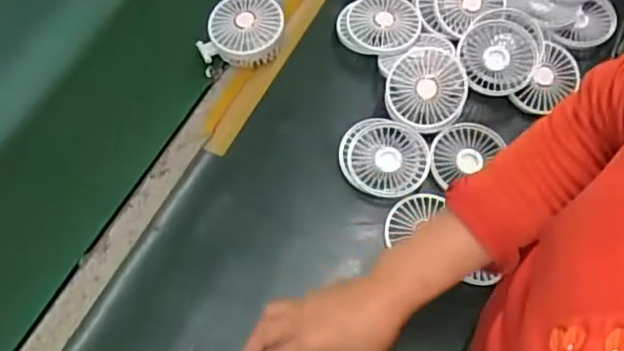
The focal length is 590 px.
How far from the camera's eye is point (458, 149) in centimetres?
65.8

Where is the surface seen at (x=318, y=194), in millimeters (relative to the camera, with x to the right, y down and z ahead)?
(7, 20, 648)

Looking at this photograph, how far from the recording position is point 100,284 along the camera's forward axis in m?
0.608

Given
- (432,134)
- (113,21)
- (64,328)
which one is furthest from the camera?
(113,21)

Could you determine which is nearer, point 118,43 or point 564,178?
point 564,178

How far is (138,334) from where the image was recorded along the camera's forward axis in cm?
58.7

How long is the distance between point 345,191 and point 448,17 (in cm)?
23.6

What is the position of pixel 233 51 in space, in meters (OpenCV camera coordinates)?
(-0.089, -0.142, 0.667)

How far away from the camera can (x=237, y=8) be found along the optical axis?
0.695m

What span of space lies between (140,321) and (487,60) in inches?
18.41

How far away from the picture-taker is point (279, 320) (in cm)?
51.4

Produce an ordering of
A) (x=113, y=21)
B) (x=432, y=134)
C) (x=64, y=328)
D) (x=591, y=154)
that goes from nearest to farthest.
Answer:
1. (x=591, y=154)
2. (x=64, y=328)
3. (x=432, y=134)
4. (x=113, y=21)

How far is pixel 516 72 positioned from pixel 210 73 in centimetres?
35.5

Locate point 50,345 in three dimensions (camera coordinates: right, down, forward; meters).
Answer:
(-0.263, 0.171, 0.587)

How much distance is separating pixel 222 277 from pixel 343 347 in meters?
0.187

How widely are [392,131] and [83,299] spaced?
37.6 centimetres

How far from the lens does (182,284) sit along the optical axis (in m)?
0.607

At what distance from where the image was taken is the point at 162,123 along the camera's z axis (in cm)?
100.1

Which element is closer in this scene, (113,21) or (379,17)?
(379,17)

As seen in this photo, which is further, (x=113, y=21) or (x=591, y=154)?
(x=113, y=21)

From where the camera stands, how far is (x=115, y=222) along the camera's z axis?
63.2cm

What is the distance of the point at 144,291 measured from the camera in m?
0.600

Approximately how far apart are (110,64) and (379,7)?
474 millimetres
